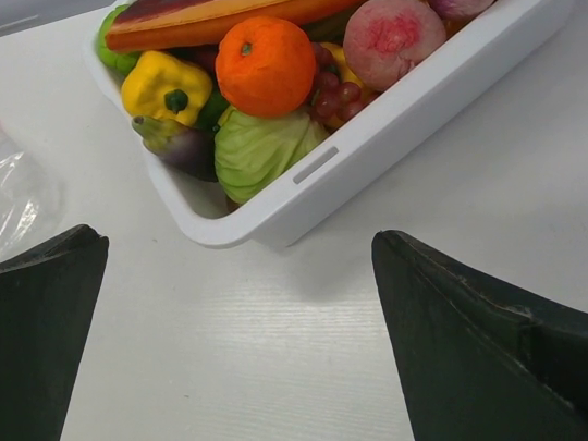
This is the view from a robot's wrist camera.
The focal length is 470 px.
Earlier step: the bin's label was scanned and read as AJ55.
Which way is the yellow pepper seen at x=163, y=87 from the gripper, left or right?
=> Left
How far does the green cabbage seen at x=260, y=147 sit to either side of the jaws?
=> Right 0.6 inches
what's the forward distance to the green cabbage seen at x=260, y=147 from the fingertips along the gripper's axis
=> 6.6 inches
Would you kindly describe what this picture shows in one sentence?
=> A white bin filled with colourful fruit and vegetables, which may be toys, sits on a pale surface, with two dark gripper fingers in the foreground.
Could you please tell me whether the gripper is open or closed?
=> The gripper is open.
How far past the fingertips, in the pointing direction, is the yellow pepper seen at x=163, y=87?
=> 9.3 inches
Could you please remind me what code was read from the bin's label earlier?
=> The code read from the bin's label was AJ55.
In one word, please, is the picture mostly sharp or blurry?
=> Sharp
